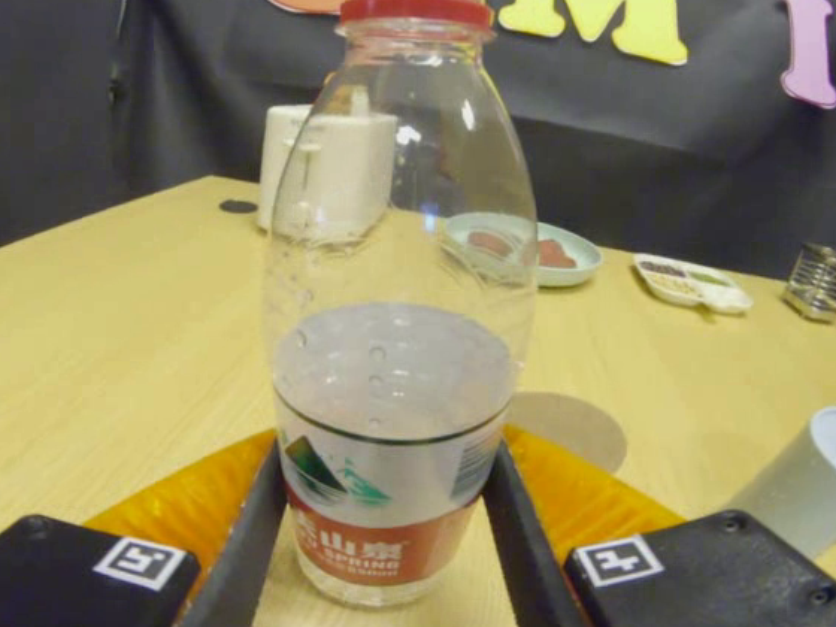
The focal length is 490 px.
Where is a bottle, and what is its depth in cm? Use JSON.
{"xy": [394, 291], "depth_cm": 9.0}
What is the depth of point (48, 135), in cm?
67.5
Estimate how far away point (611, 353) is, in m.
0.361
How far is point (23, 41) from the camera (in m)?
0.571
